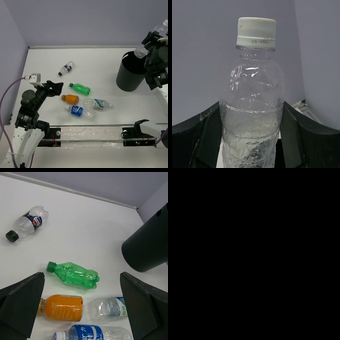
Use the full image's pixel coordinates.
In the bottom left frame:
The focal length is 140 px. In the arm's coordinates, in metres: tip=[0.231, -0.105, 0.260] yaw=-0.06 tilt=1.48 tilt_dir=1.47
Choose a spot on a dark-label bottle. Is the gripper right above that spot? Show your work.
Dark-label bottle: pixel (27, 224)
Spot straight below the gripper: (37, 314)
Gap right in the picture ≈ -0.083 m
Gap up in the picture ≈ 0.234 m
Picture right, in the arm's axes = (cos(yaw), sin(yaw)) = (cos(-0.06), sin(-0.06)) = (0.998, -0.060)
Picture up, in the arm's axes = (-sin(yaw), cos(yaw)) = (0.060, 0.998)
Move = gap right * picture right + gap up * picture up = -0.083 * (0.998, -0.060) + 0.234 * (0.060, 0.998) = (-0.069, 0.239) m
Goal = tip + move = (0.231, -0.105) + (-0.069, 0.239) = (0.162, 0.134) m
Length of the move = sqrt((-0.069)^2 + 0.239^2) = 0.249 m
Lined up (within 0.02 m)? 0.249 >= 0.02, so no
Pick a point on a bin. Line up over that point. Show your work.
Bin: pixel (160, 240)
Spot straight below the gripper: (37, 314)
Gap right in the picture ≈ 0.344 m
Gap up in the picture ≈ 0.248 m
Picture right, in the arm's axes = (cos(yaw), sin(yaw)) = (cos(-0.06), sin(-0.06)) = (0.998, -0.060)
Picture up, in the arm's axes = (-sin(yaw), cos(yaw)) = (0.060, 0.998)
Move = gap right * picture right + gap up * picture up = 0.344 * (0.998, -0.060) + 0.248 * (0.060, 0.998) = (0.358, 0.227) m
Goal = tip + move = (0.231, -0.105) + (0.358, 0.227) = (0.589, 0.122) m
Length of the move = sqrt(0.358^2 + 0.227^2) = 0.424 m
Lined up to begin with (within 0.02 m)? 0.424 >= 0.02, so no
